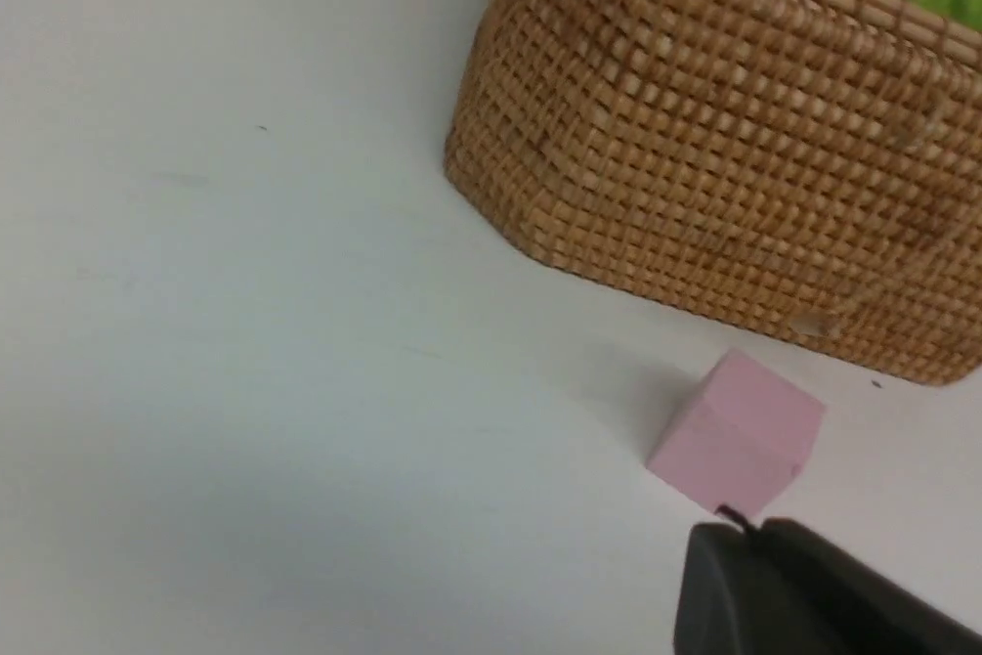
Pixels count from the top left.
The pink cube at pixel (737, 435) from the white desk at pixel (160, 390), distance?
around 16.2 centimetres

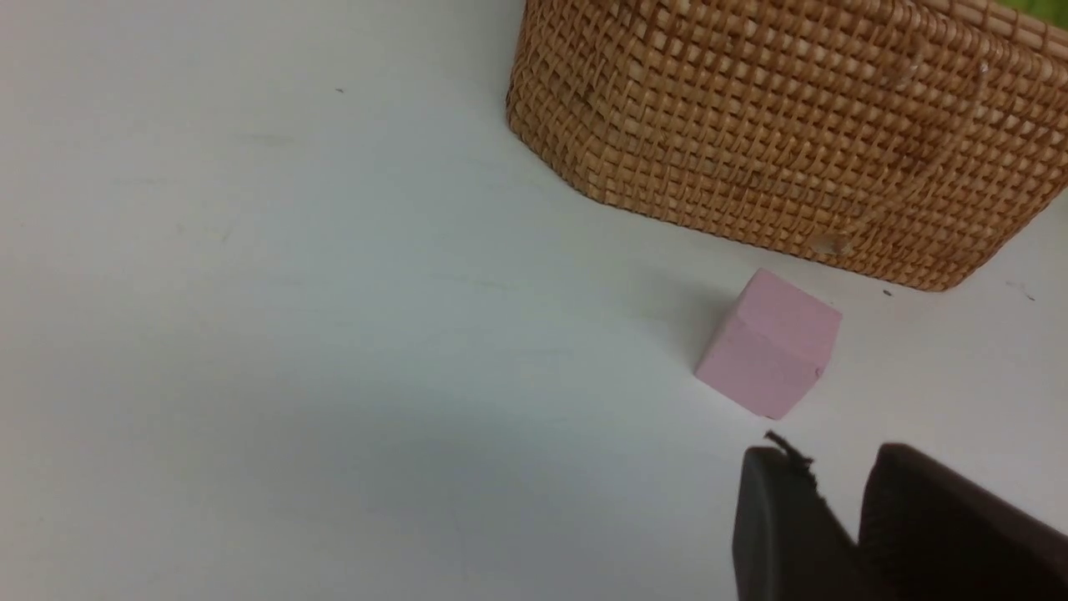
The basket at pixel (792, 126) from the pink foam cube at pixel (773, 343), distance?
around 10.0 centimetres

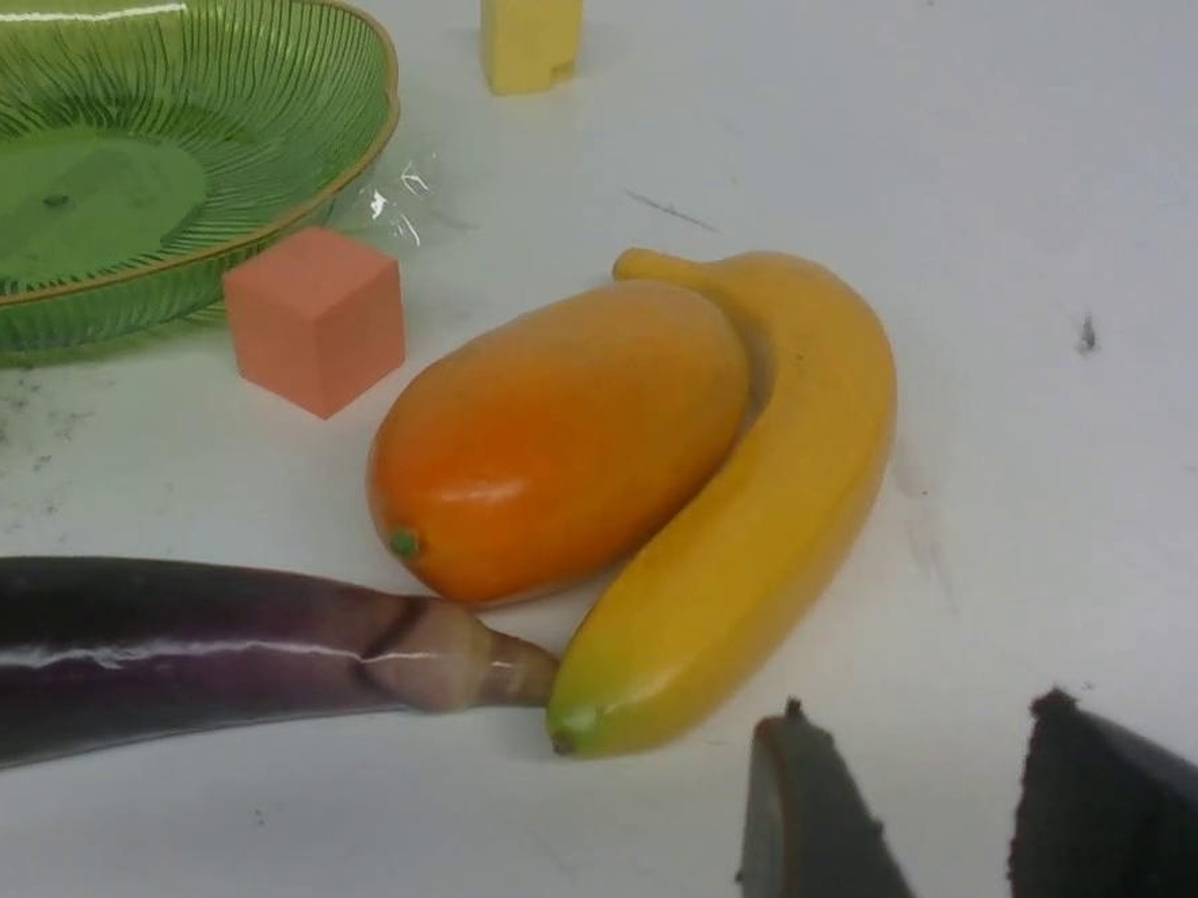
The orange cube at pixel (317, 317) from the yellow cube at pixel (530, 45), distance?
around 21.2 centimetres

